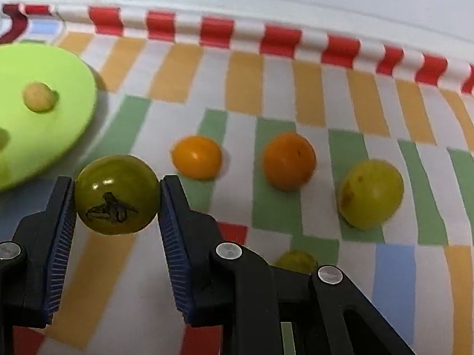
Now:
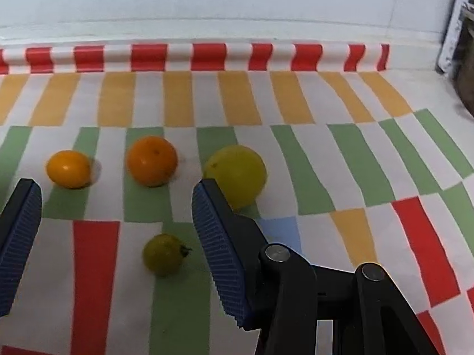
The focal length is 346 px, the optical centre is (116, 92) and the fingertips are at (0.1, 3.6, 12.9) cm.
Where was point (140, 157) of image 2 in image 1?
[280, 155]
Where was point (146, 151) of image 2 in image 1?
[288, 150]
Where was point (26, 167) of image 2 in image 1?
[143, 145]
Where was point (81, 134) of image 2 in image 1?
[206, 117]
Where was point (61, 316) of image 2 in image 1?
[171, 331]
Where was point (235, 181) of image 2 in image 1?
[373, 199]
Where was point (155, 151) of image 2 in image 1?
[297, 151]
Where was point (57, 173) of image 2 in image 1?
[184, 160]
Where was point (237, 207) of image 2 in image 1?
[363, 227]
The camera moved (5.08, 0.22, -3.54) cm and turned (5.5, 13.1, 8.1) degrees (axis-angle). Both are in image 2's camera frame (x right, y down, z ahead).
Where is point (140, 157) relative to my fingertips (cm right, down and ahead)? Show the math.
Match in image 1: (280, 155)
Lens distortion: too large to triangulate
Depth ≈ 27.2 cm
Right of the camera = (x - centre x) × depth / focal length = (140 - 116) × 27.2 / 346 = 1.9 cm
Down from the camera = (y - centre y) × depth / focal length = (157 - 92) × 27.2 / 346 = 5.1 cm
Offset = (right, down, depth) - fingertips = (1.9, 5.1, 27.2) - (0.1, 3.6, 12.9) = (1.8, 1.5, 14.3) cm
Between the fingers? no
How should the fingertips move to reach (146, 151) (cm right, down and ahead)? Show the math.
Match in image 1: (288, 150)
Lens distortion: too large to triangulate
Depth ≈ 27.3 cm
Right of the camera = (x - centre x) × depth / focal length = (146 - 116) × 27.3 / 346 = 2.4 cm
Down from the camera = (y - centre y) × depth / focal length = (151 - 92) × 27.3 / 346 = 4.7 cm
Offset = (right, down, depth) - fingertips = (2.4, 4.7, 27.3) - (0.1, 3.6, 12.9) = (2.3, 1.1, 14.4) cm
Between the fingers? no
